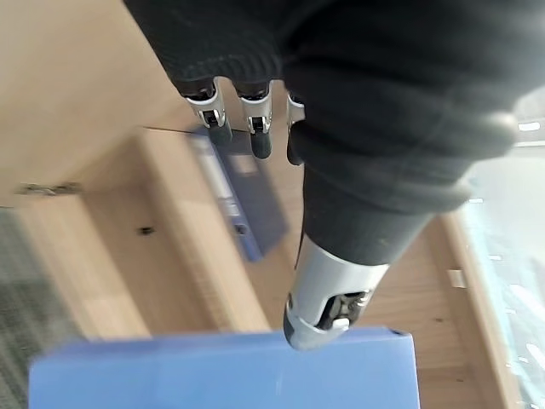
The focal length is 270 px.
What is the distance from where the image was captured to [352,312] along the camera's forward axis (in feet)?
0.291

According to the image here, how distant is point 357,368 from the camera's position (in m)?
0.171

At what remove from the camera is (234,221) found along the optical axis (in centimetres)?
52.3

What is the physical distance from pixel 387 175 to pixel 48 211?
0.754m

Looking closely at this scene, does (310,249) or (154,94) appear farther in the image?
(154,94)

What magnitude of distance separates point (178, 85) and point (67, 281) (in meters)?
0.679

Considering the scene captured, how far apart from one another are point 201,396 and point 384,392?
0.374 feet

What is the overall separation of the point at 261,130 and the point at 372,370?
6.82 inches

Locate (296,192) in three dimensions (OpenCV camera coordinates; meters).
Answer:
(0.052, -0.072, 0.720)

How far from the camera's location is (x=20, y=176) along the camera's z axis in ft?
1.537

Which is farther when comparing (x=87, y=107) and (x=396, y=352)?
(x=87, y=107)

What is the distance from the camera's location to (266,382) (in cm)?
16.0

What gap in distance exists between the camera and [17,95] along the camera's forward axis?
0.297 metres

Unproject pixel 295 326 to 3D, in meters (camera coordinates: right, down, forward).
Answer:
(0.006, 0.035, 0.087)

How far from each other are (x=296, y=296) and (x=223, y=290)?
380mm

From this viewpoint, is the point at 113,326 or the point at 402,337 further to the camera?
the point at 113,326

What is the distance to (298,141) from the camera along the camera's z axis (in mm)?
65

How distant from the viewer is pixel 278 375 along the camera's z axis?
0.162 meters

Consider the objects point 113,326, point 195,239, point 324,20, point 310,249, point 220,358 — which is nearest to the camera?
point 324,20

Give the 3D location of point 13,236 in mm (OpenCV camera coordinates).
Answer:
(-570, 37, 574)

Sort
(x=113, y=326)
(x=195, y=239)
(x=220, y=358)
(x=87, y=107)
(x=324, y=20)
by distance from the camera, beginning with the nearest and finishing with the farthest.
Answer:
(x=324, y=20) → (x=220, y=358) → (x=87, y=107) → (x=195, y=239) → (x=113, y=326)

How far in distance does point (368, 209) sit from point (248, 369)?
13.8 cm

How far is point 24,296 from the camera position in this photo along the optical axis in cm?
56.4
